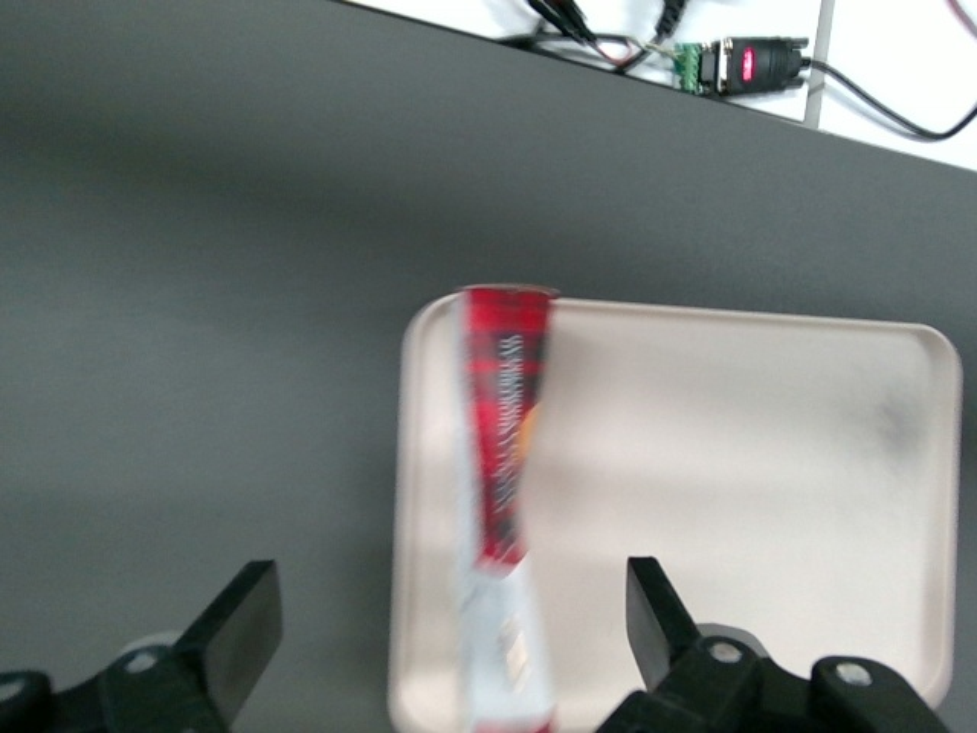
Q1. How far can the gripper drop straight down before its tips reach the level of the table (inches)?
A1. 7.2

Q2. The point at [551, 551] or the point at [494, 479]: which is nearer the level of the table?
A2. point at [551, 551]

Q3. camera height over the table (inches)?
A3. 13.6

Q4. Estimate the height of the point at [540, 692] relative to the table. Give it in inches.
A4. 4.2

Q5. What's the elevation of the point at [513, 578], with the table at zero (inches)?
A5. 4.2

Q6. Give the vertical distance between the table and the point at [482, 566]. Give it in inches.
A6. 4.1

